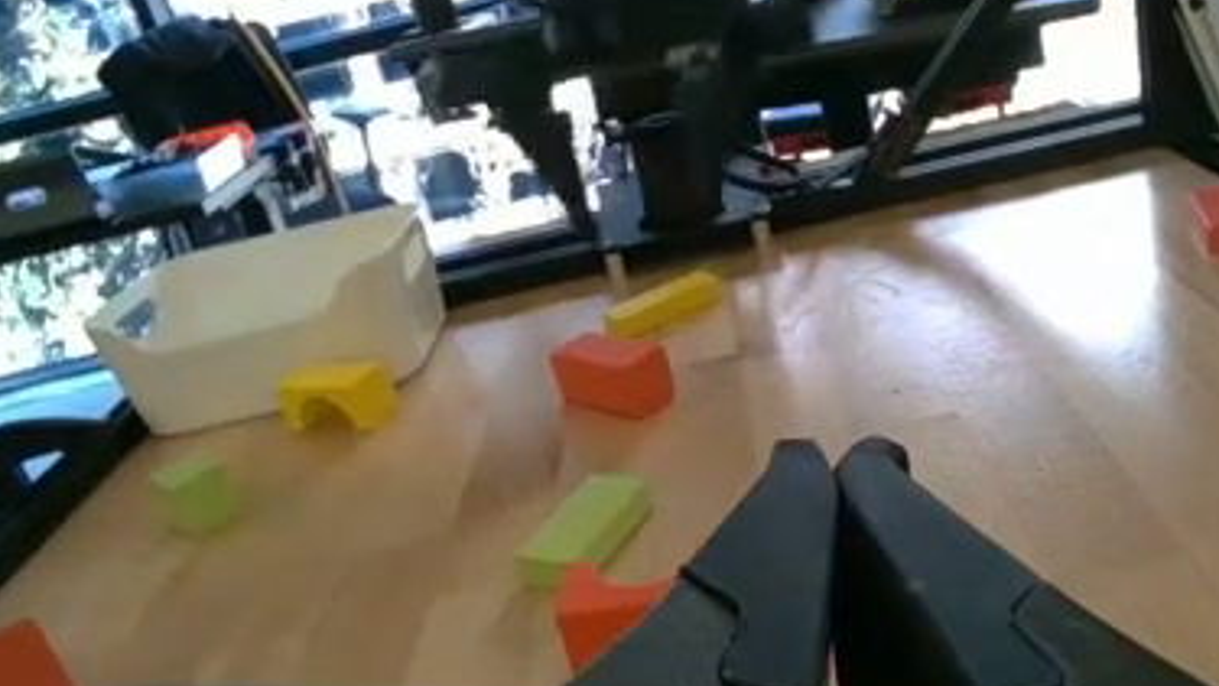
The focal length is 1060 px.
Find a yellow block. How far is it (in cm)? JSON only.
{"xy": [349, 388], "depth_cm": 60.9}
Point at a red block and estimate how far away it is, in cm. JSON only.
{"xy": [609, 369], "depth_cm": 55.0}
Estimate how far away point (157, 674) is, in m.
0.43
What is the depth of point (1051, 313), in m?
0.56
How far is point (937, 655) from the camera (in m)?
0.07
